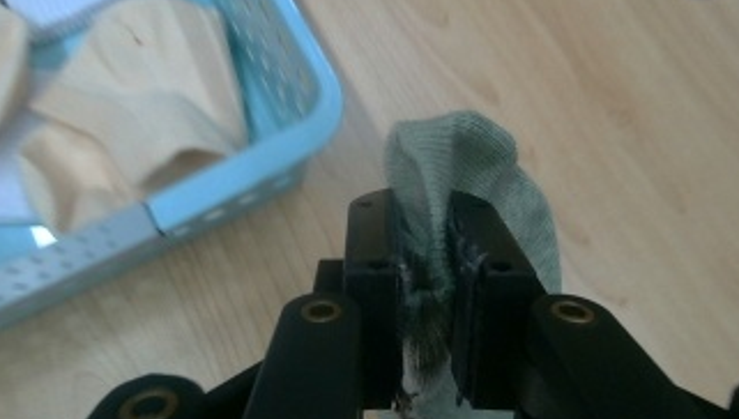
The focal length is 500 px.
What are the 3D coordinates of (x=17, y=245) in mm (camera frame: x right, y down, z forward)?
(-145, 15, 204)

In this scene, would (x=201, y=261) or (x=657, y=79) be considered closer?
(x=201, y=261)

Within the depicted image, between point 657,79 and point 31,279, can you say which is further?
point 657,79

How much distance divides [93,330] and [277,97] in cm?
12.2

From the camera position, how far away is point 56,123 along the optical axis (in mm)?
208

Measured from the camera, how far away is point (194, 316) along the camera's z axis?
0.21 meters

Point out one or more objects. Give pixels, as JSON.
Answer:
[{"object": "grey-green sock", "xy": [456, 160]}]

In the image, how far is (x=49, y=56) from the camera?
226 millimetres

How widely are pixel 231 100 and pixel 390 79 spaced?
0.08 m

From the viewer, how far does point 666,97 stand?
0.903 ft

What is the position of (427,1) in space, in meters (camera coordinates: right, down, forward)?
(0.031, -0.111, 0.267)

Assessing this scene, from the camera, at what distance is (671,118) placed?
27.2 cm

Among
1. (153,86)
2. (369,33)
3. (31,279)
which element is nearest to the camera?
(31,279)

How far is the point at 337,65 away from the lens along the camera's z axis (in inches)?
9.81

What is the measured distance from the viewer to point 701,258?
25.4cm

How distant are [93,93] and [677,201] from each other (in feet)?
0.94

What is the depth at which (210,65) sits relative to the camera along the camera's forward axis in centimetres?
21.8

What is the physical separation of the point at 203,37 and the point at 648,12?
247mm
